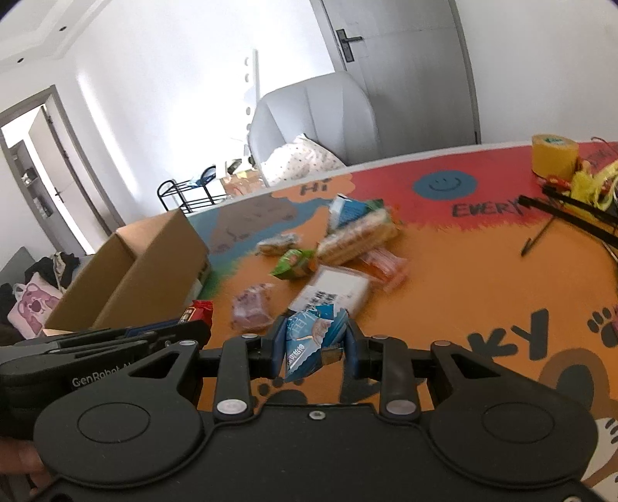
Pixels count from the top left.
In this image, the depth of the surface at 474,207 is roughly 31.3 centimetres.
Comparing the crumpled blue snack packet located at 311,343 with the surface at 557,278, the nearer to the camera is the crumpled blue snack packet located at 311,343.
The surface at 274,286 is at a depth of 31.7 centimetres.
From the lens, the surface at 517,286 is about 21.0 centimetres away.
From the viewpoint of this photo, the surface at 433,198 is 35.5 centimetres away.
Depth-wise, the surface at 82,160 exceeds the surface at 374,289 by 172.4 centimetres.
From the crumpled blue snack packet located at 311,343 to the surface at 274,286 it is 20.2 centimetres.
